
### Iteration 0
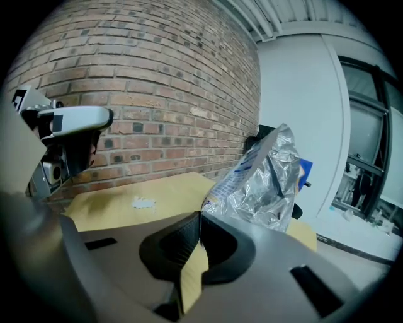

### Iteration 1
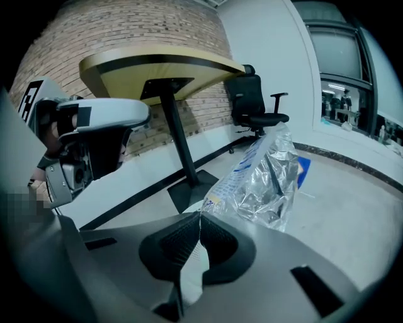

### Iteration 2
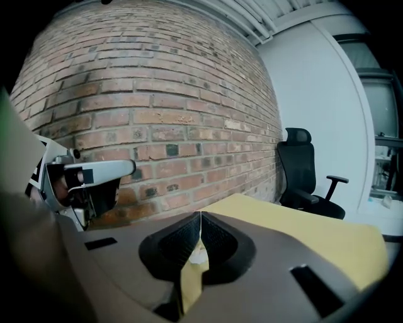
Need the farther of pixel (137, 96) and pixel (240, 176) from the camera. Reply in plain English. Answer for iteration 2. Between pixel (137, 96) and pixel (240, 176), the object deeper in the scene is pixel (240, 176).
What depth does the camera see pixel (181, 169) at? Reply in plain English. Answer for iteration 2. Relative to the camera, pixel (181, 169) sits at a depth of 12.8 inches.
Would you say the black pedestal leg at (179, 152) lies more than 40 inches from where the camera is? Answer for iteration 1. No.
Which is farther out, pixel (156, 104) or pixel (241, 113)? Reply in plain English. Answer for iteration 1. Between pixel (156, 104) and pixel (241, 113), the object deeper in the scene is pixel (241, 113).
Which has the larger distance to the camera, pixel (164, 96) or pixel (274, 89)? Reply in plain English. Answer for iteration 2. Seen from the camera, of pixel (164, 96) and pixel (274, 89) the further one is pixel (274, 89).
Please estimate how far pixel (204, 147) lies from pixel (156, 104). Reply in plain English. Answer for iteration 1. Taking depth into account, pixel (204, 147) and pixel (156, 104) are 25.4 inches apart.
